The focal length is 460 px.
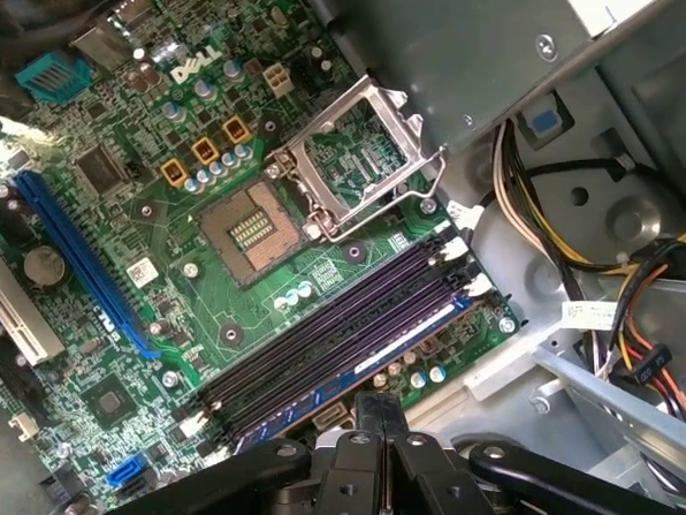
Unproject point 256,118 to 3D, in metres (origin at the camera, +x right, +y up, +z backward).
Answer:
(-0.043, 0.069, -0.228)

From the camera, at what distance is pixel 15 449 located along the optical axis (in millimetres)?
227

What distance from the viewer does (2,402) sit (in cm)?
23.3

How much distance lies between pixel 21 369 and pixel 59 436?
40 mm

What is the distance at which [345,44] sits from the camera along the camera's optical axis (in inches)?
9.22

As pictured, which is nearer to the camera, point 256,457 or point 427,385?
point 256,457

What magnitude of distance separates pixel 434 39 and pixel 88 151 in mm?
178

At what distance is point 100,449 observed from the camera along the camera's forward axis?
9.17 inches

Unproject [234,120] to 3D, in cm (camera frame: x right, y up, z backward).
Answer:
(-5.2, 6.6, -22.0)

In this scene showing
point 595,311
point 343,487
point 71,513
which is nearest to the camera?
point 343,487

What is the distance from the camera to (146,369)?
0.232 meters

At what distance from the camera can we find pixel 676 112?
8.22 inches

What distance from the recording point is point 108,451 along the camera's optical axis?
0.765ft

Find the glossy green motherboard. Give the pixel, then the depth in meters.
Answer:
(150, 273), 0.230 meters

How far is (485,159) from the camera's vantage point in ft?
0.780

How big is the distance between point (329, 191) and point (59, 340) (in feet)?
0.517

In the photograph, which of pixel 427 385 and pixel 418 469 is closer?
pixel 418 469

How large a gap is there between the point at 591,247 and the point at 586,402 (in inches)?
3.15
